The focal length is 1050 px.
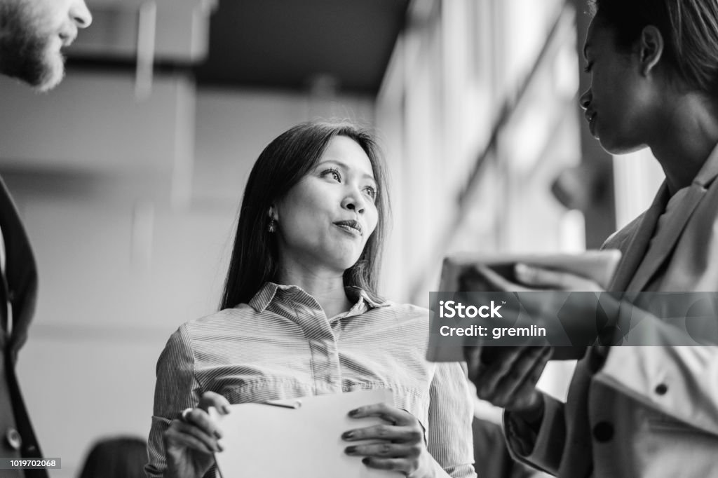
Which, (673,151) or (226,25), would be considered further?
(226,25)

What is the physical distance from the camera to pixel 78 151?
734 cm

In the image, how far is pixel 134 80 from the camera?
23.8 ft

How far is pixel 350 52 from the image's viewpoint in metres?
9.77

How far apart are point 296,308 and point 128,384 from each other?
7.24 metres

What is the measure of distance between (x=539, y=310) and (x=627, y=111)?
1.46 feet

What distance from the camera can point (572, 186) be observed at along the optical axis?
183 inches

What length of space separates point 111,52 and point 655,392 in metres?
5.50

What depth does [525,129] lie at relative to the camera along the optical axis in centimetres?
636

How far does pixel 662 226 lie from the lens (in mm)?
1819

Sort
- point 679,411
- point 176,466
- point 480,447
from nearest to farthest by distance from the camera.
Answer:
point 679,411
point 176,466
point 480,447

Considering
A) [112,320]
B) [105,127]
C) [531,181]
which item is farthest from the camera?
[112,320]

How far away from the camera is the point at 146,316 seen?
9422mm

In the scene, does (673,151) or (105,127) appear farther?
(105,127)

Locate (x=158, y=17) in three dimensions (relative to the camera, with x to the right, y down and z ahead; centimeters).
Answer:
(-123, -136, 641)

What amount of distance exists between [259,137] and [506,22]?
3.74 metres

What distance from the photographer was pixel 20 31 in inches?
97.2

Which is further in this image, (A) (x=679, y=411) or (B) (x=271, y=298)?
(B) (x=271, y=298)

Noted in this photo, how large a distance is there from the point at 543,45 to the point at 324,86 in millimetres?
4977

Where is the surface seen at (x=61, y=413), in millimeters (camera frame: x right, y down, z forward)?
(-2478, 1451, 8703)

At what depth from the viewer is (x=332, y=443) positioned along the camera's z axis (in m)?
1.83

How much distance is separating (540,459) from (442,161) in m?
7.16

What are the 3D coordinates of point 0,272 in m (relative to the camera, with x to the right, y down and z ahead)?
(-0.75, 0.07, 2.17)
